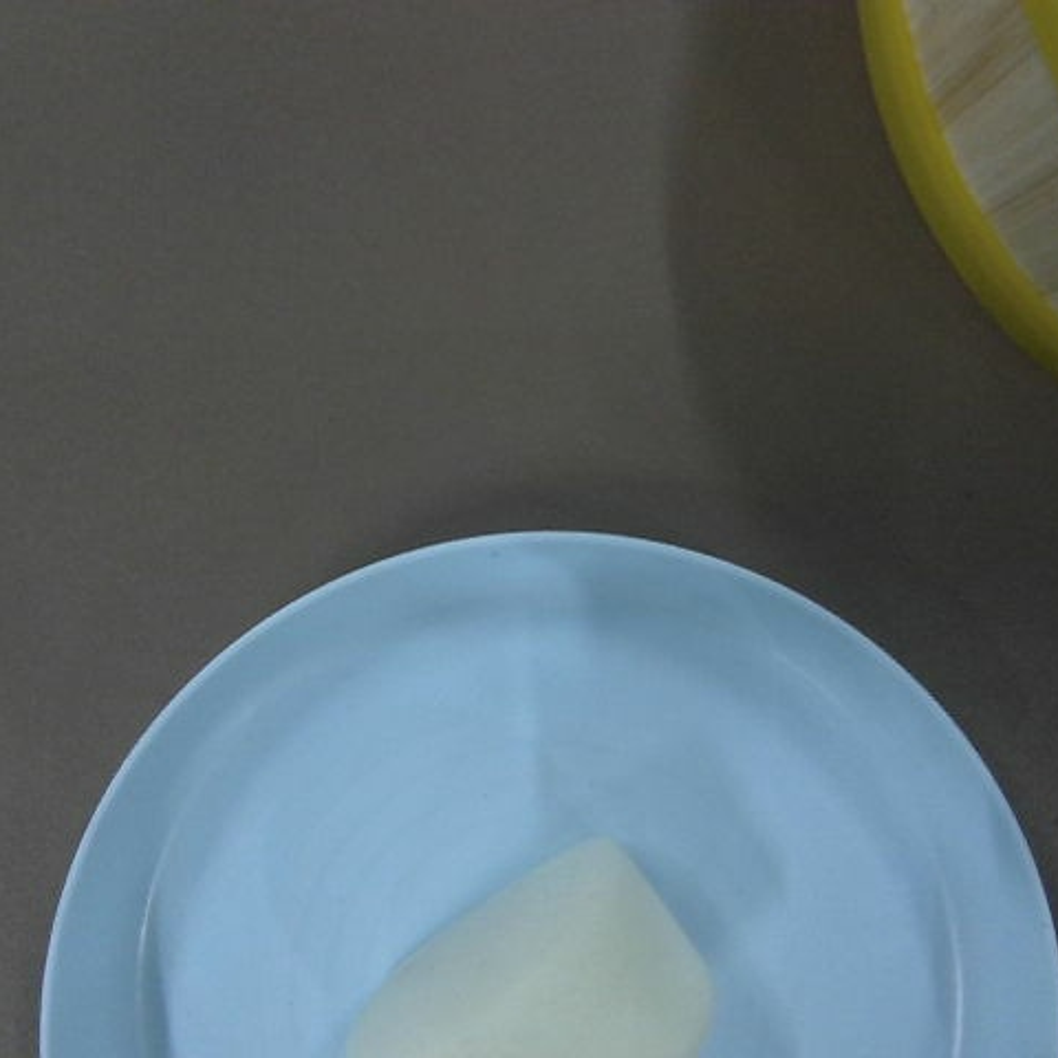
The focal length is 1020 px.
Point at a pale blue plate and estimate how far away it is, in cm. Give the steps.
Position in the image: (470, 706)
Edge pixels: (106, 795), (999, 795)
Apparent size = 999 - 106 = 893 px
Actual size ≈ 15.6 cm
Distance = focal length * actual size / apparent size = 1020 * 15.6 / 893 = 17.8 cm
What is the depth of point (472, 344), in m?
0.202
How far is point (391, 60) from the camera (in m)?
0.202
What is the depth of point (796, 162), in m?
0.200
